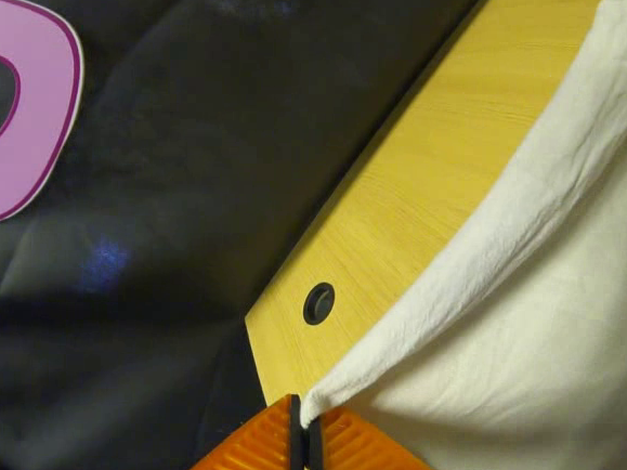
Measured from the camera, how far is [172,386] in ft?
1.393

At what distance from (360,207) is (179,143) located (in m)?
0.224

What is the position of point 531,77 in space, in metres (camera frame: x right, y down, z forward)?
(0.223, -0.187, 0.270)

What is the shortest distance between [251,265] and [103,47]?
13.82 inches

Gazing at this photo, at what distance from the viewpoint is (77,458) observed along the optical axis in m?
0.328

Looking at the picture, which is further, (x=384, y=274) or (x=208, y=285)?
(x=208, y=285)

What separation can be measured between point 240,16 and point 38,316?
0.453 metres

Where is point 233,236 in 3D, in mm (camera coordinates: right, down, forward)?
(-98, 2, 415)

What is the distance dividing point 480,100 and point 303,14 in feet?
0.742

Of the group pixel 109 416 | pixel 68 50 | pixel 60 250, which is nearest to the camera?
pixel 68 50

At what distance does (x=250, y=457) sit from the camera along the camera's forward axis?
0.082 meters

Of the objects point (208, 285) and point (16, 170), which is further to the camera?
point (208, 285)

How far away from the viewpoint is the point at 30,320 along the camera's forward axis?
0.997 ft

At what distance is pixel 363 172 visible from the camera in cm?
44.2

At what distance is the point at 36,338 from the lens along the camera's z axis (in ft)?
1.018

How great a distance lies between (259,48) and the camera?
324 mm

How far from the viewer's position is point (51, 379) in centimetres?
32.4

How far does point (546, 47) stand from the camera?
0.263 metres

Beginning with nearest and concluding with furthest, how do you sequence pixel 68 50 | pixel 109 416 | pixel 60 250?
1. pixel 68 50
2. pixel 60 250
3. pixel 109 416

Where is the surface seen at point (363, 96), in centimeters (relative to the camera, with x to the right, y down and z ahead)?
(6.3, -20.0, 40.6)

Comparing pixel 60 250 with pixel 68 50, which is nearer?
pixel 68 50

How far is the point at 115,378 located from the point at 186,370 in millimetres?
106

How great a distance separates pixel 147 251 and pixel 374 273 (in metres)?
0.253
